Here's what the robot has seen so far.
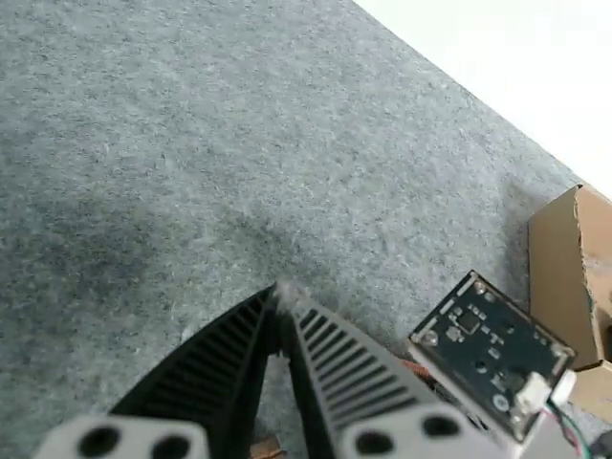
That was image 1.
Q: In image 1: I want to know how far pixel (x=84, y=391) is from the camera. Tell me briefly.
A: 7.3in or so.
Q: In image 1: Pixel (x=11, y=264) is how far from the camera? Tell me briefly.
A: Roughly 7.9in from the viewpoint.
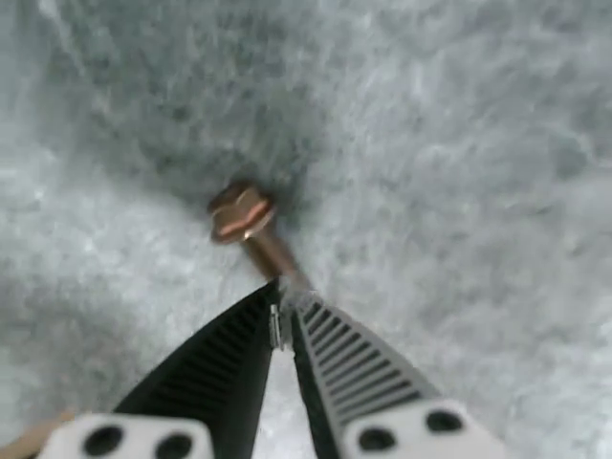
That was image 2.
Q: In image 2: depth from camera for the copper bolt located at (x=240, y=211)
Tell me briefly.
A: Depth: 4.9in.
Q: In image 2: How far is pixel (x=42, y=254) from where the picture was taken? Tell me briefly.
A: Approximately 5.3in.
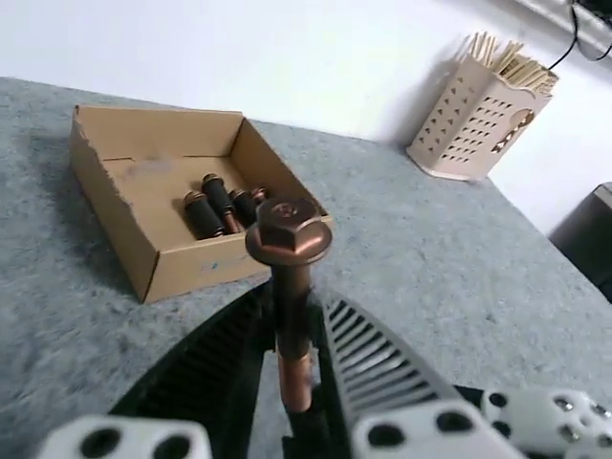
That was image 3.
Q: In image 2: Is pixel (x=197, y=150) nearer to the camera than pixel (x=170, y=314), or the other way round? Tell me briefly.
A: It looks like pixel (x=197, y=150) is nearer.
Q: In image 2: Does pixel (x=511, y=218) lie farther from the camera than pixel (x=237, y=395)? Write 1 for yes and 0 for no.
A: 1
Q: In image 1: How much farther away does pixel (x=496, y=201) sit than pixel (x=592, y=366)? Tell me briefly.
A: Close to 4.8in.
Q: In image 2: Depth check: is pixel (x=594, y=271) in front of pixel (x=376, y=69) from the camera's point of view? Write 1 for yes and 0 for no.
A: 0
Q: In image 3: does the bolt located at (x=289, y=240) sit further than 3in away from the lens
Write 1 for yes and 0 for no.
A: 1
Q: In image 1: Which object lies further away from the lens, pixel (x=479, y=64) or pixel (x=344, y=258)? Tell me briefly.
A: Pixel (x=479, y=64) is further away.
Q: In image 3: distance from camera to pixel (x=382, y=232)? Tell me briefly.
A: The depth is 18.4in.
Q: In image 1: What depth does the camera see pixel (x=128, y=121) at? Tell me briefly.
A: Pixel (x=128, y=121) sits about 10.5in away.
